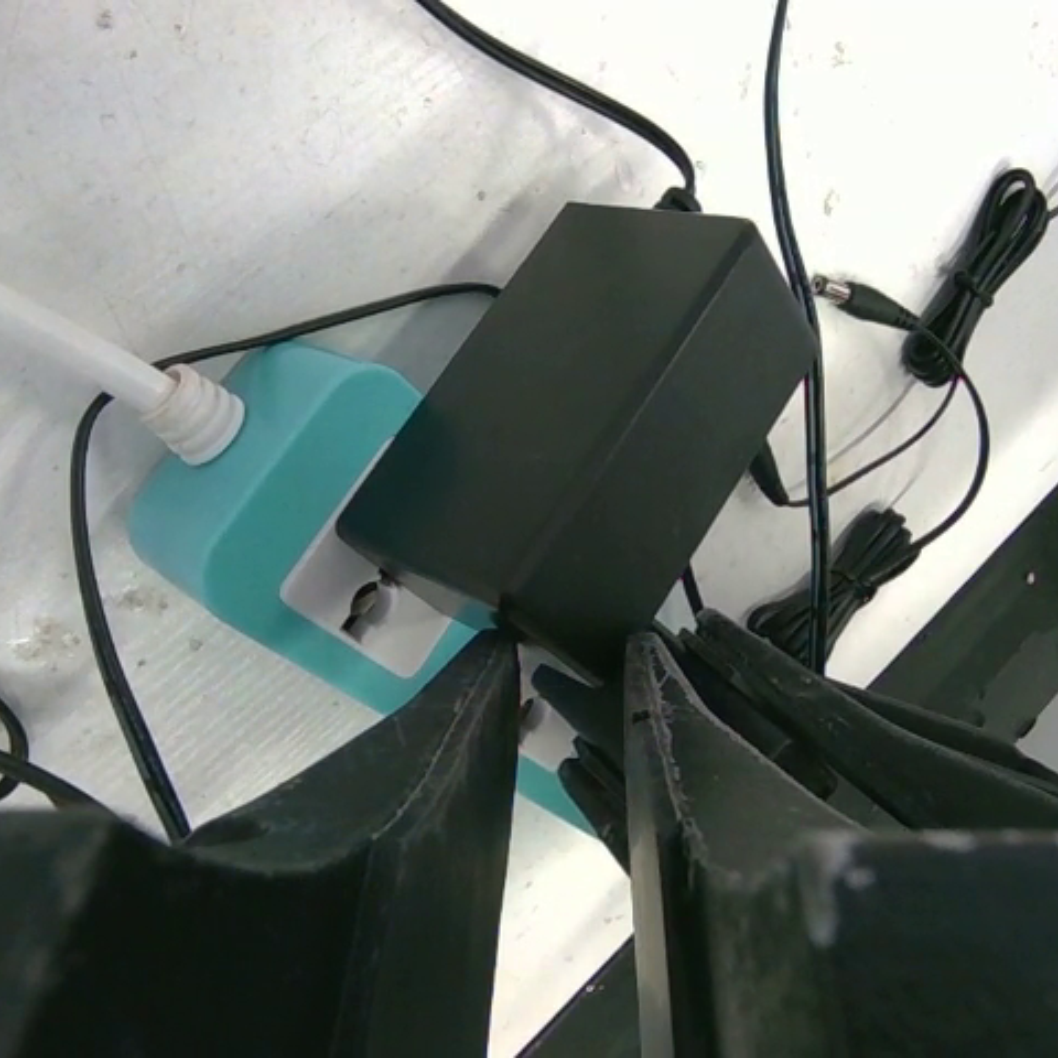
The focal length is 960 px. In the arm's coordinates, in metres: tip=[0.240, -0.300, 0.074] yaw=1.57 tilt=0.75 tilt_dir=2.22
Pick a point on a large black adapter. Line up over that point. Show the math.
Large black adapter: pixel (538, 501)
Where the gripper would land: (568, 648)
Offset right in the image ≈ -0.005 m
Offset up in the image ≈ 0.028 m
Image right, in the arm's axes = (cos(yaw), sin(yaw)) = (cos(1.57), sin(1.57)) = (0.001, 1.000)
Image up, in the arm's axes = (-sin(yaw), cos(yaw)) = (-1.000, 0.001)
Move = offset right × image right + offset up × image up = -0.005 × (0.001, 1.000) + 0.028 × (-1.000, 0.001) = (-0.028, -0.005) m
Goal = tip + move = (0.240, -0.300) + (-0.028, -0.005) = (0.212, -0.305) m
Length of the move = √((-0.028)² + (-0.005)²) = 0.028 m
Already lined up (within 0.02 m)? 0.028 ≥ 0.02, so no
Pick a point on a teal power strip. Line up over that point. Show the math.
Teal power strip: pixel (232, 516)
Where the gripper would land: (568, 648)
Offset right in the image ≈ -0.038 m
Offset up in the image ≈ 0.020 m
Image right, in the arm's axes = (cos(yaw), sin(yaw)) = (cos(1.57), sin(1.57)) = (0.001, 1.000)
Image up, in the arm's axes = (-sin(yaw), cos(yaw)) = (-1.000, 0.001)
Move = offset right × image right + offset up × image up = -0.038 × (0.001, 1.000) + 0.020 × (-1.000, 0.001) = (-0.020, -0.038) m
Goal = tip + move = (0.240, -0.300) + (-0.020, -0.038) = (0.220, -0.338) m
Length of the move = √((-0.020)² + (-0.038)²) = 0.043 m
Already lined up (within 0.02 m)? 0.043 ≥ 0.02, so no
